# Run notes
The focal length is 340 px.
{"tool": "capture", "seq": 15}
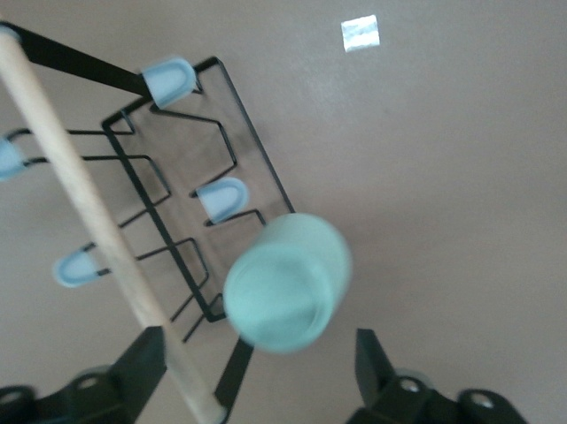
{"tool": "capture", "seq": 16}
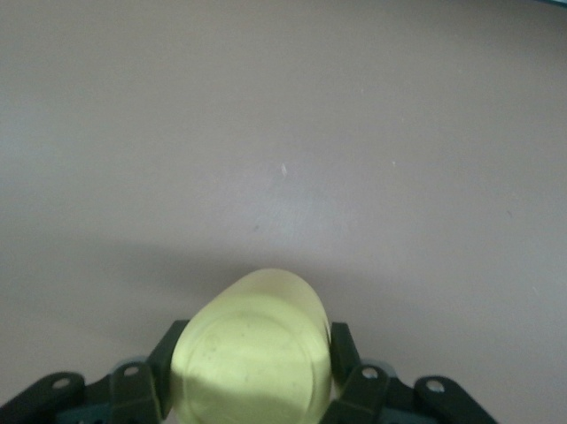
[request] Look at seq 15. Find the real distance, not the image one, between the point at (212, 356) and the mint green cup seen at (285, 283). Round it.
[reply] Looks like 9 inches.
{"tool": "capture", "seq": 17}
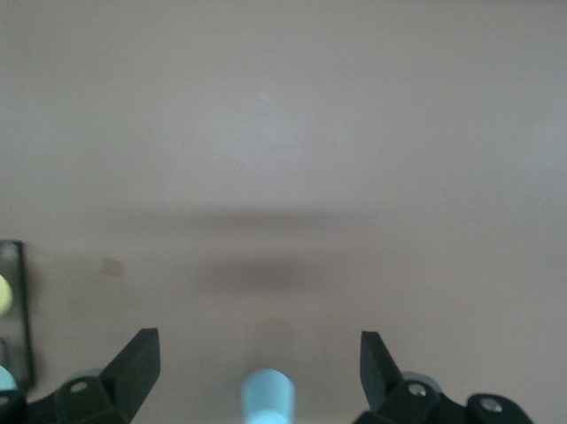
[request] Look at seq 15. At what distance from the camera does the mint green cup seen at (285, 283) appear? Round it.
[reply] I'd estimate 7 inches.
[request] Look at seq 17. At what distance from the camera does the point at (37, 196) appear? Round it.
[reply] About 19 inches from the camera.
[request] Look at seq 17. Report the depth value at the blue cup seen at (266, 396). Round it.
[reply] That's 18 inches.
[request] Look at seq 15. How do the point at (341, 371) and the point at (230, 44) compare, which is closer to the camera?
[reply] The point at (230, 44) is closest.
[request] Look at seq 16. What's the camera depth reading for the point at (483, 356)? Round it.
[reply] The point at (483, 356) sits about 11 inches away.
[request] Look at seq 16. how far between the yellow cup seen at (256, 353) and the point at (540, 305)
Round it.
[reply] About 11 inches apart.
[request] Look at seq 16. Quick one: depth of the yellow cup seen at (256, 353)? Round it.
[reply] It's about 5 inches away.
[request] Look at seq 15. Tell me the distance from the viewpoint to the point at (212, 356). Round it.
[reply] 15 inches from the camera.
